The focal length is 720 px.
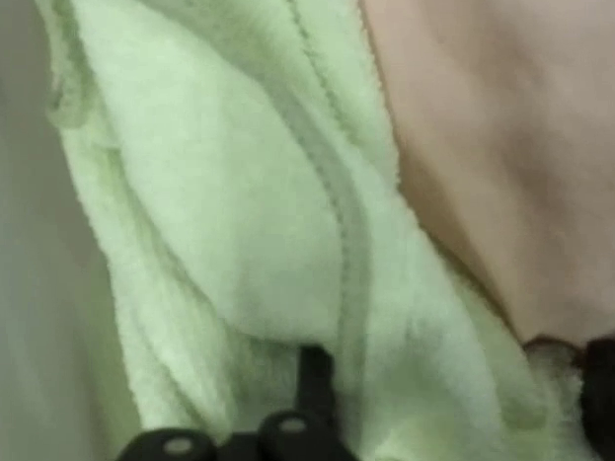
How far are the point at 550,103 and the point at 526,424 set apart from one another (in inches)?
2.67

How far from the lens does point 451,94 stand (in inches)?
5.72

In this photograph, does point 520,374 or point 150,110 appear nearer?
point 150,110

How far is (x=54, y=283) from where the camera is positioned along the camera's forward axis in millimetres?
157

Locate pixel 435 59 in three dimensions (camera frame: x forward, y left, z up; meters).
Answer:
(0.145, -0.025, 0.034)

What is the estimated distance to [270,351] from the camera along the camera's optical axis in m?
0.15

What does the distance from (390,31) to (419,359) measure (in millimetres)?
65

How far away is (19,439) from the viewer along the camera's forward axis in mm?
134

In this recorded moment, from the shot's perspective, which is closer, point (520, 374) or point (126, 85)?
point (126, 85)

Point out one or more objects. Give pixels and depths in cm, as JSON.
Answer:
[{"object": "pale green cloth", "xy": [288, 218], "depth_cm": 13.7}]

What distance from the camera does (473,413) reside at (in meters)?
0.14

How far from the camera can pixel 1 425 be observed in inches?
5.11

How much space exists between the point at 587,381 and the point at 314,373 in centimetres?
6.5

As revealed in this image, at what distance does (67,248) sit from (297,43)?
0.228ft

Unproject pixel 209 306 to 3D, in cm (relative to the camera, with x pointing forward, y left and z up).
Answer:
(14.3, 1.9, -1.5)

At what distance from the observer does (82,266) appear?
169mm

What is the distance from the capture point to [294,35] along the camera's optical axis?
13.6 cm
